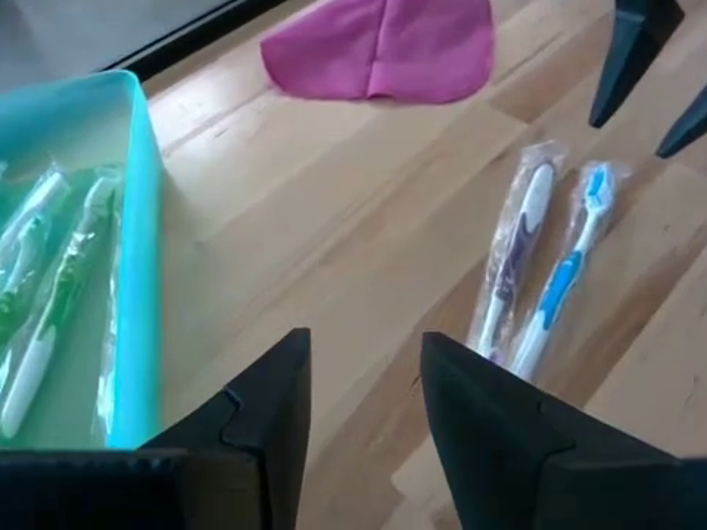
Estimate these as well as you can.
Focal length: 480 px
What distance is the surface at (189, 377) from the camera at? 0.251m
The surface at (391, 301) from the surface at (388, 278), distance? 0.015m
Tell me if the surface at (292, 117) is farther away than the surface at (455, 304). Yes
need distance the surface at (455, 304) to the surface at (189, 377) 0.153m
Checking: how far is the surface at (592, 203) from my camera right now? 0.305m
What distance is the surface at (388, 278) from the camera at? 0.285m
